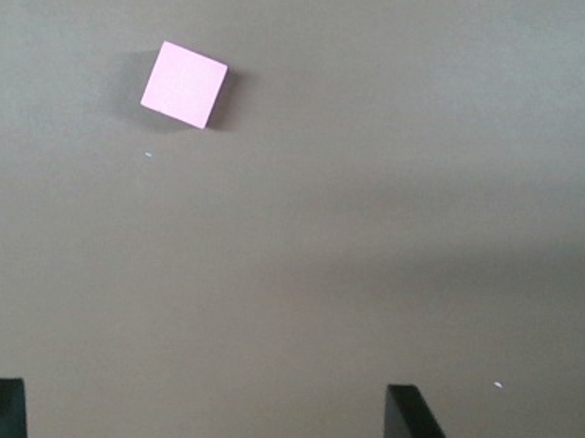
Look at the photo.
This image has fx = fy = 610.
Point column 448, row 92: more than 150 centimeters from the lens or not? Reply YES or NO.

NO.

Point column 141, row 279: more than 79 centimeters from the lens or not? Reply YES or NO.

NO.

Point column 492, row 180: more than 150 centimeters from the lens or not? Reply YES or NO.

NO.

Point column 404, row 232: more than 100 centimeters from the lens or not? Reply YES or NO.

NO.

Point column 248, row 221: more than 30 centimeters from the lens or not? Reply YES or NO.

YES.

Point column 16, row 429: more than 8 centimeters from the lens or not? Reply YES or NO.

YES.

